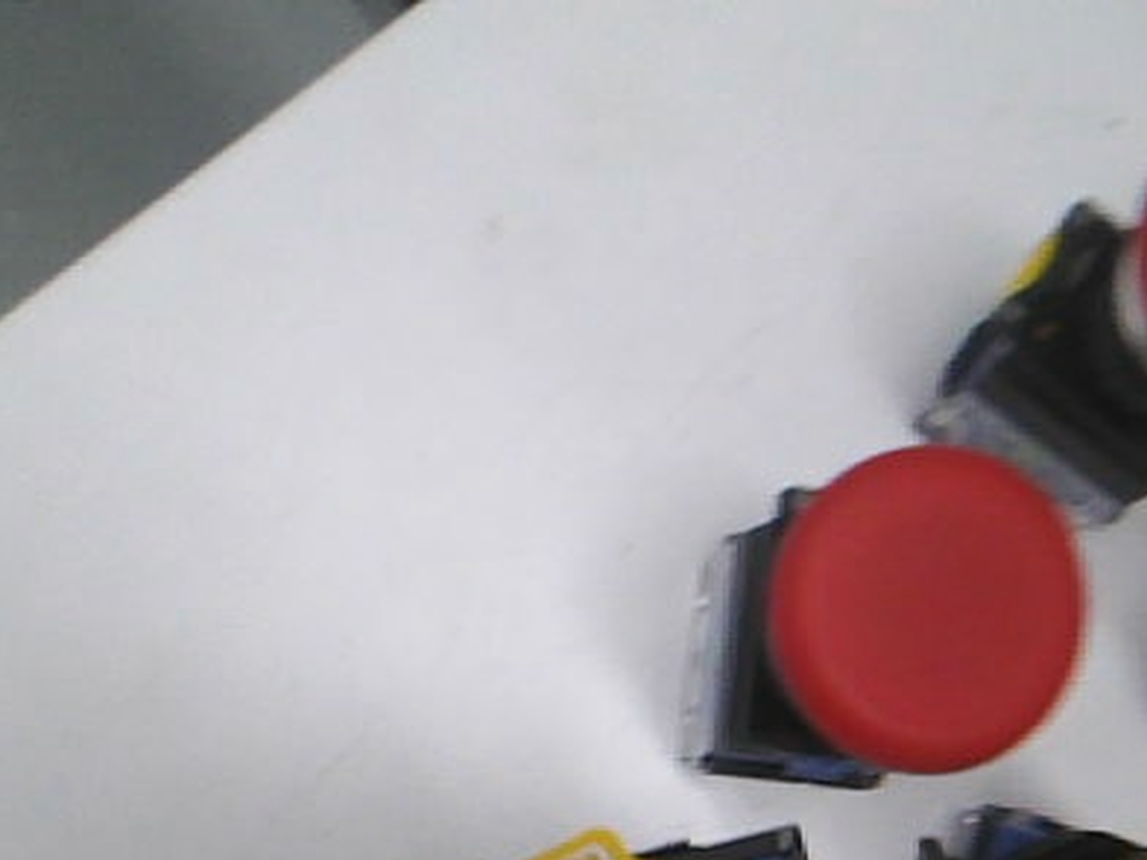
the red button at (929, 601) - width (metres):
0.036
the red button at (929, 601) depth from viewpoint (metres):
0.163
